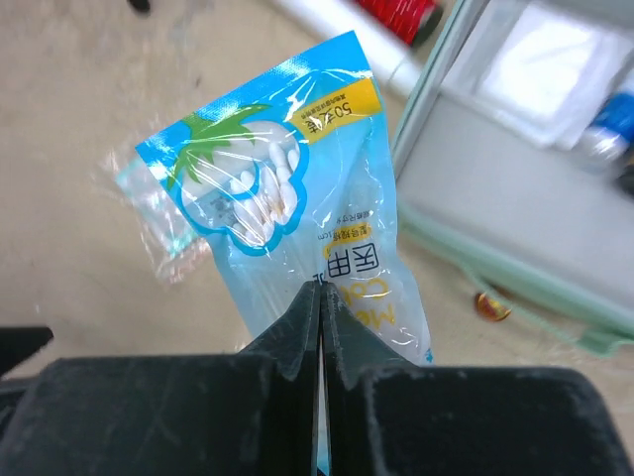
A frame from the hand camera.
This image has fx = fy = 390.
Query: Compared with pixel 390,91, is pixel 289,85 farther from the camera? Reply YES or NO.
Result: NO.
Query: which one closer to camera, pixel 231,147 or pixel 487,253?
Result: Pixel 231,147 is closer.
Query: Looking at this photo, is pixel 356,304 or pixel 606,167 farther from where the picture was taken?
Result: Pixel 606,167.
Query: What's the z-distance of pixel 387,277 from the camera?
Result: Roughly 15.2 cm.
